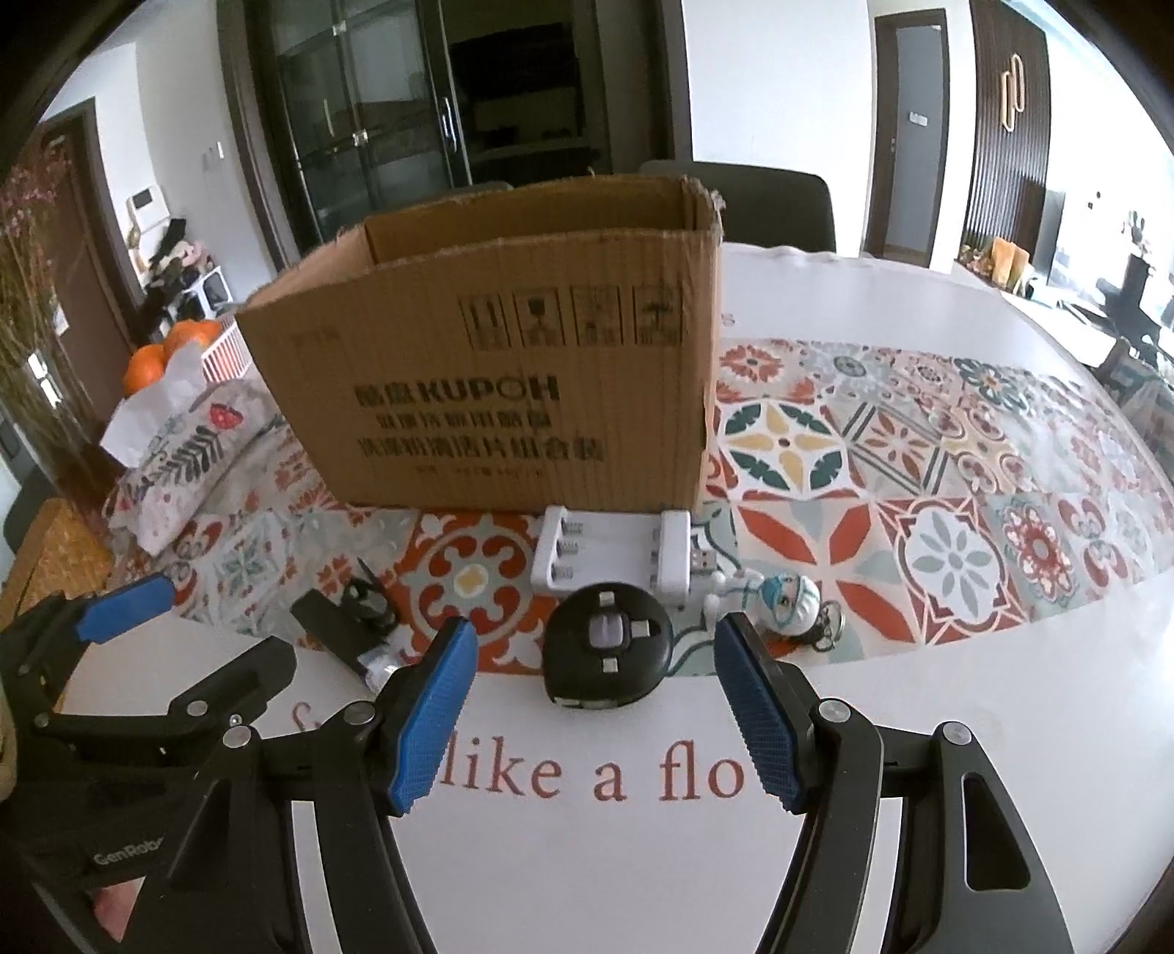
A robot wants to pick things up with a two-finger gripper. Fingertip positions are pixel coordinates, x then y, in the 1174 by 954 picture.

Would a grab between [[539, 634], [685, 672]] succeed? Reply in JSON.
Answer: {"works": true}

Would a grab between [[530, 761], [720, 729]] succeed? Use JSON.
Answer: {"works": false, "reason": "misses"}

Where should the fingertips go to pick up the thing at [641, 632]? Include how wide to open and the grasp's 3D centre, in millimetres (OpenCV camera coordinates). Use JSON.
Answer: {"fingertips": [[522, 667], [695, 637]], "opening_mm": 77, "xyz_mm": [7, 64, 189]}

